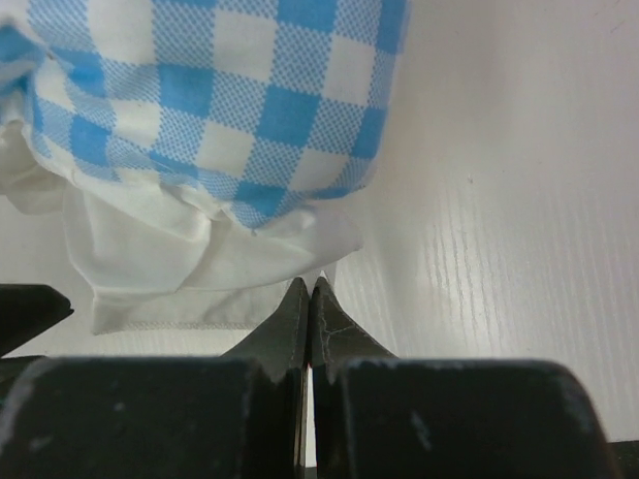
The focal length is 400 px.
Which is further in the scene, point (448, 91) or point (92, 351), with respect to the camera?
point (92, 351)

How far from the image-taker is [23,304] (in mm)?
135

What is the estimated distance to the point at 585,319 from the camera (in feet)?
0.637

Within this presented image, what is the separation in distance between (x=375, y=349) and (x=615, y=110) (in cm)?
18.0

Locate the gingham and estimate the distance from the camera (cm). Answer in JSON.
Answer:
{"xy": [233, 103], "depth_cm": 7.8}

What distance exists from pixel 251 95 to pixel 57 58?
3.9 centimetres

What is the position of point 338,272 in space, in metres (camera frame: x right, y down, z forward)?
(0.010, 0.017, 0.215)

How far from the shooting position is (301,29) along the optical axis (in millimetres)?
71

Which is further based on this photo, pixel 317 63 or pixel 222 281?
pixel 222 281

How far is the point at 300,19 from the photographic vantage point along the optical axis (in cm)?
7.0

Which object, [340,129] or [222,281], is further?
[222,281]

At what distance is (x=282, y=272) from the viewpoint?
0.375ft

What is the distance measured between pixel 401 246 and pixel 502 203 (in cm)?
5.3

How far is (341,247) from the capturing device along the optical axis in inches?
4.70

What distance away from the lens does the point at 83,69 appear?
0.076 meters

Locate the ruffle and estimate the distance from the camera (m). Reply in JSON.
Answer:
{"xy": [192, 268], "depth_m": 0.111}

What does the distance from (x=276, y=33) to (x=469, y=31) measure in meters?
0.160

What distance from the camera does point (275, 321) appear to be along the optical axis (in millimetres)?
100

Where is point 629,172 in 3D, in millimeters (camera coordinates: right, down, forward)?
(143, -31, 186)
